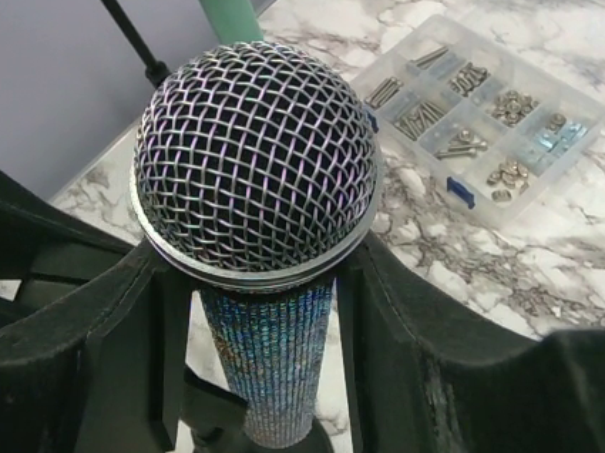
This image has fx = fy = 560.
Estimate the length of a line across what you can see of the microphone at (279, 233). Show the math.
Actual size ~ 3.9 cm
Edge pixels: (194, 277), (380, 182)
Size in the image = sqrt((380 - 194)**2 + (277 - 182)**2) = 209 px
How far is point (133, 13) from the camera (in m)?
0.628
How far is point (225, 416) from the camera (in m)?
0.181
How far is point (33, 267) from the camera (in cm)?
17.7
